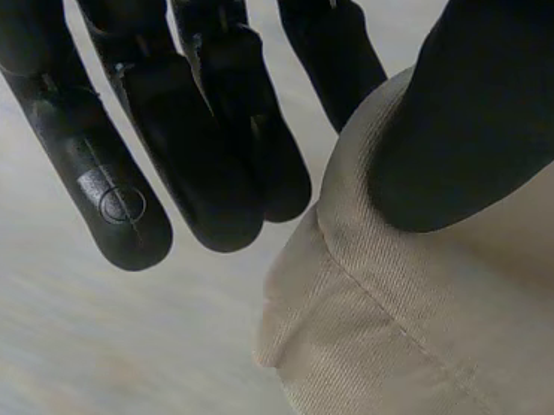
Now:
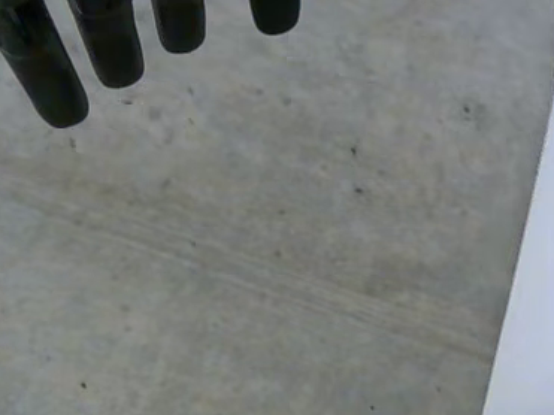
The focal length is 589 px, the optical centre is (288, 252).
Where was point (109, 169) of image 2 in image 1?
[303, 147]
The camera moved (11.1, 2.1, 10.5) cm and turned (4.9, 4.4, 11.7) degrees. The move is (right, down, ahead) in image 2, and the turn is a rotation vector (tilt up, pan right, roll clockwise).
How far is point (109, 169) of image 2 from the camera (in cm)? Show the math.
Match in image 1: (303, 147)
Lens distortion: small
With the camera's turn undone = (303, 147) rotated by (-4.9, -4.4, -11.7) degrees = (242, 202)
Shift in x = 242 - 109 = 133 px
Pixels from centre = 242 - 288 = -46 px
Depth = (focal length · move right - pixels from centre · move ahead) / shift = (589 · 11.1 - (-46) · 10.5) / 133 = (6537.9 - (-483)) / 133 = 7020.9 / 133 = 52.8 cm
